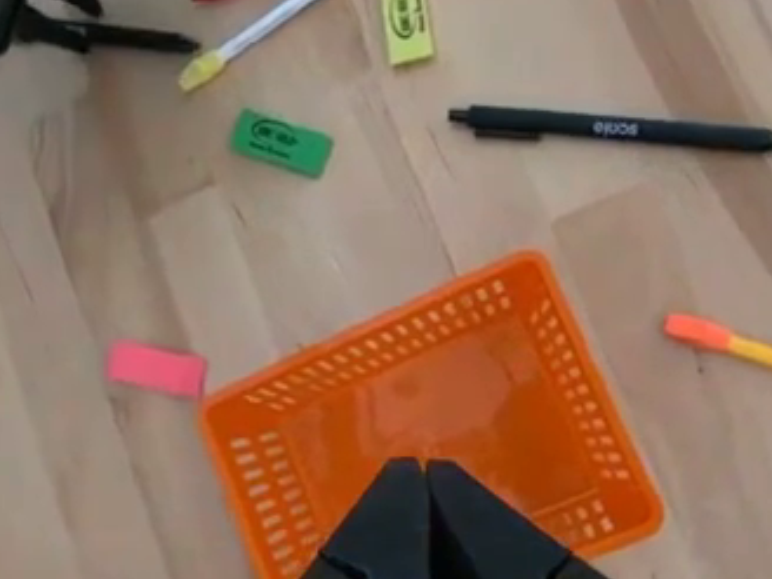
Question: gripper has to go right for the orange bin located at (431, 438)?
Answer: Yep.

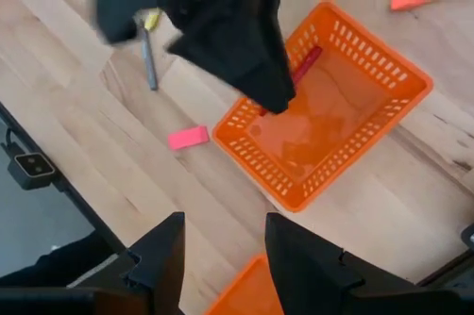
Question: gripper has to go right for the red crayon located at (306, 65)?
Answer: Yep.

